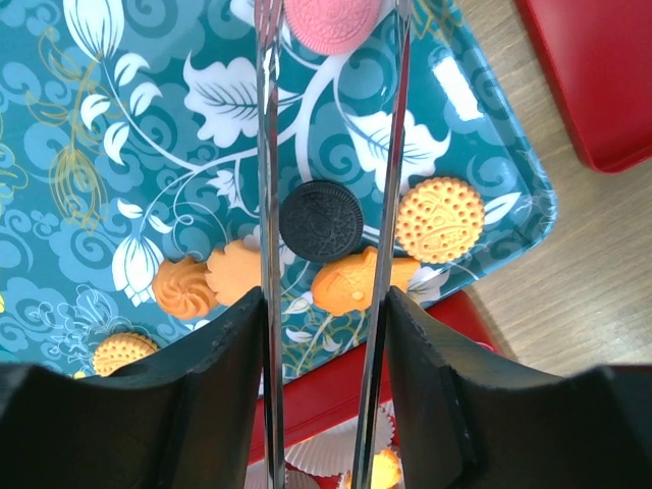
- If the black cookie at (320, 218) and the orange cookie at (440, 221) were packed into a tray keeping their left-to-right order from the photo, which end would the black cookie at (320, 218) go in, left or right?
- left
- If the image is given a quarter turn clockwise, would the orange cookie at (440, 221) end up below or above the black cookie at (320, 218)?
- below
